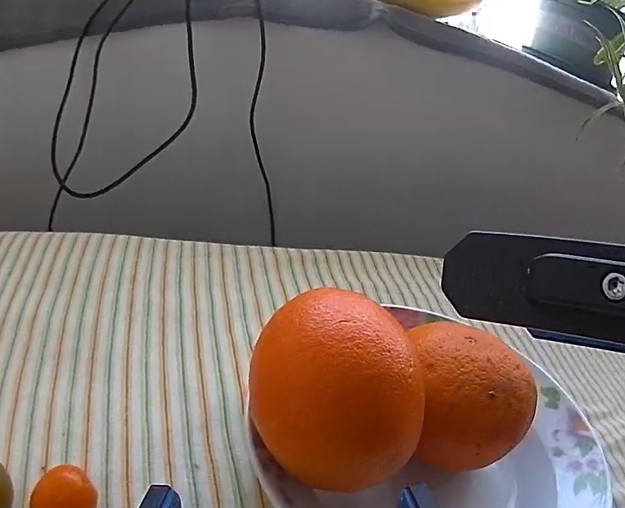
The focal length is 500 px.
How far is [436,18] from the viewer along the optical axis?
48.7 centimetres

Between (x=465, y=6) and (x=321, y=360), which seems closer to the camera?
(x=321, y=360)

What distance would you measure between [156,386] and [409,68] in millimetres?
384

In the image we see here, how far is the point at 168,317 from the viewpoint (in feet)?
0.910

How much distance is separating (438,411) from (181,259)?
0.206 metres

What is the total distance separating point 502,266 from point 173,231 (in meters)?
0.432

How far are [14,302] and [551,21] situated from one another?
65.9cm

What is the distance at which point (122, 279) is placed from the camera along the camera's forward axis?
29.5 cm

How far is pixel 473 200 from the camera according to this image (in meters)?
0.558

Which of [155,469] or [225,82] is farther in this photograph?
[225,82]

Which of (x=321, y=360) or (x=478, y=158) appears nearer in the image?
(x=321, y=360)

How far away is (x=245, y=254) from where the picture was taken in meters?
0.354

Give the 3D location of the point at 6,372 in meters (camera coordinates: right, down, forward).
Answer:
(-0.154, 0.053, 0.214)

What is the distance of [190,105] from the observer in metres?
0.432

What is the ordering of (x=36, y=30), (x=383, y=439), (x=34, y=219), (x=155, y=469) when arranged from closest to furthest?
(x=383, y=439)
(x=155, y=469)
(x=36, y=30)
(x=34, y=219)

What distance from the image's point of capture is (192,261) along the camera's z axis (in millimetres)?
331

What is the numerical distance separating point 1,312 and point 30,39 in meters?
0.273

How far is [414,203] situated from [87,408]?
418 mm

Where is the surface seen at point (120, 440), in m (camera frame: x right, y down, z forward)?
(-0.085, 0.079, 0.198)

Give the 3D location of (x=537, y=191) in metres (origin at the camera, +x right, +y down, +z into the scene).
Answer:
(0.271, -0.086, 0.570)

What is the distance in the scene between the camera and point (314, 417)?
0.503 ft

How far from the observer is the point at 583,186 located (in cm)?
57.8

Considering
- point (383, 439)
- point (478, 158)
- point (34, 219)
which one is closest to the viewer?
point (383, 439)
